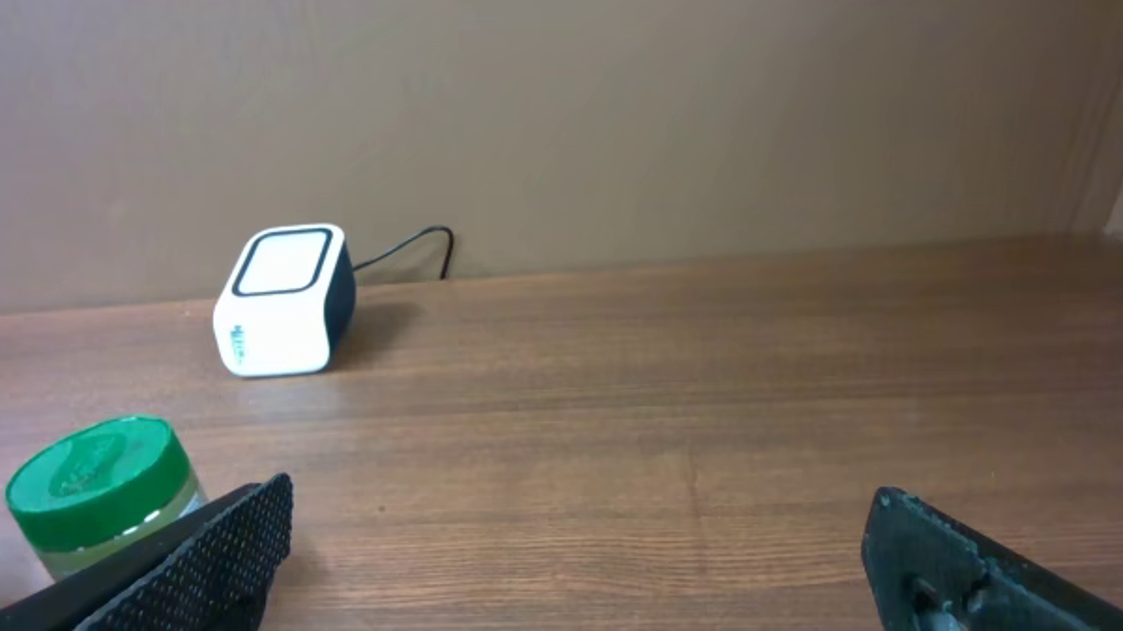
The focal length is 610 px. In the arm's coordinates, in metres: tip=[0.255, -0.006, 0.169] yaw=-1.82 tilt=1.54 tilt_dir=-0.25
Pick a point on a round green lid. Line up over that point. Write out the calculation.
Round green lid: pixel (88, 487)
Spot straight below the gripper: below the image
Gap right in the image ≈ -0.217 m
Gap up in the image ≈ 0.124 m
Image right, in the arm's axes = (cos(yaw), sin(yaw)) = (cos(-1.82), sin(-1.82)) = (-0.247, -0.969)
Image up, in the arm's axes = (-sin(yaw), cos(yaw)) = (0.969, -0.247)
Move = gap right · image right + gap up · image up = -0.217 · (-0.247, -0.969) + 0.124 · (0.969, -0.247) = (0.174, 0.180) m
Goal = tip + move = (0.255, -0.006) + (0.174, 0.180) = (0.429, 0.174) m
Distance to move = √(0.174² + 0.180²) = 0.250 m
Already lined up (within 0.02 m)? 0.250 ≥ 0.02, so no
